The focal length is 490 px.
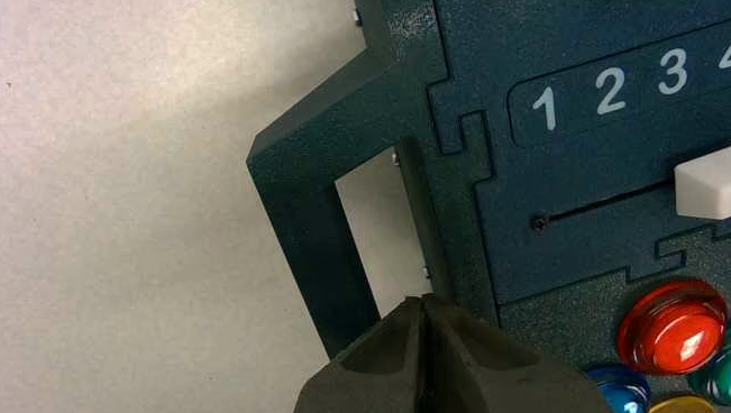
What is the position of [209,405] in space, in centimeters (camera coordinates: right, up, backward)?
(-7.8, -10.0, -24.2)

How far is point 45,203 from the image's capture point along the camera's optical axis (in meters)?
0.197

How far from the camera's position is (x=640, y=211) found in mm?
127

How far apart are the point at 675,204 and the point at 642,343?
1.67 inches

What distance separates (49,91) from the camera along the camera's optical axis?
0.180m

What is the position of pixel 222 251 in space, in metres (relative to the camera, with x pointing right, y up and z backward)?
(-0.060, -0.020, -0.209)

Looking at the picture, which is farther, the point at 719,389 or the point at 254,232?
the point at 254,232

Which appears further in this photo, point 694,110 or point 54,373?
point 54,373

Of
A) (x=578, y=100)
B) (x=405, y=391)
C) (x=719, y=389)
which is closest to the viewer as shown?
(x=405, y=391)

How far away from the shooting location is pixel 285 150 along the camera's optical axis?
0.111 m

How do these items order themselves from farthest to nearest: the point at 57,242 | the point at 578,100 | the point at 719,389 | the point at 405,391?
the point at 57,242, the point at 719,389, the point at 578,100, the point at 405,391

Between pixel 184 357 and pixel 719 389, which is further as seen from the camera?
pixel 184 357

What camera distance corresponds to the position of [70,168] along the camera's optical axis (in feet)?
0.628

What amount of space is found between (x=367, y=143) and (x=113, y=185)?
0.129 metres

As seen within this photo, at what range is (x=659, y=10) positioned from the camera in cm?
10.6

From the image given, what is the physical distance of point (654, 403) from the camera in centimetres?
15.6

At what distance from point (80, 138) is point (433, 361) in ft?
0.506

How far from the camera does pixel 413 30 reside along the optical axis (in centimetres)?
10.4

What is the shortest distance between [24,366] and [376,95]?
0.723 feet

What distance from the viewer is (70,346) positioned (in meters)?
0.224

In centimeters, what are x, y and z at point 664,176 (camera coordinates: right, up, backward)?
(7.8, 0.8, -12.3)

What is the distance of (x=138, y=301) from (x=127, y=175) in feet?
0.194
